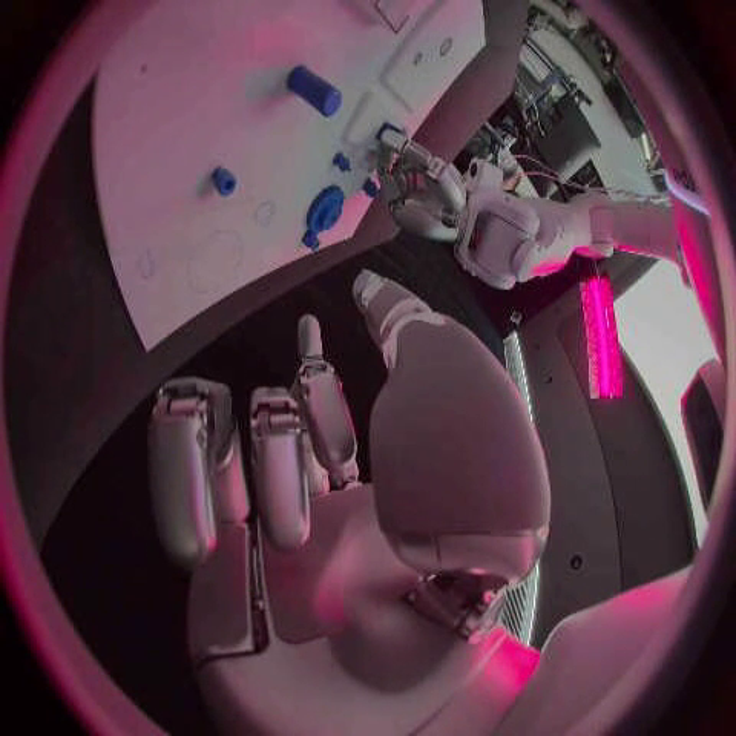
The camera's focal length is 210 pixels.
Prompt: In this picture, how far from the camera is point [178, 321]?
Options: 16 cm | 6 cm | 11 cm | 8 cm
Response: 16 cm

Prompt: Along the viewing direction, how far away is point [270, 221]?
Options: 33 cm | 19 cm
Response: 19 cm

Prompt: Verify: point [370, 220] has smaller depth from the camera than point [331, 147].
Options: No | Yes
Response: No

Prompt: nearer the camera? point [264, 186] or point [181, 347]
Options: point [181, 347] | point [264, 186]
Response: point [264, 186]

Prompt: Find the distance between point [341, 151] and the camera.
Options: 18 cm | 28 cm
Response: 18 cm

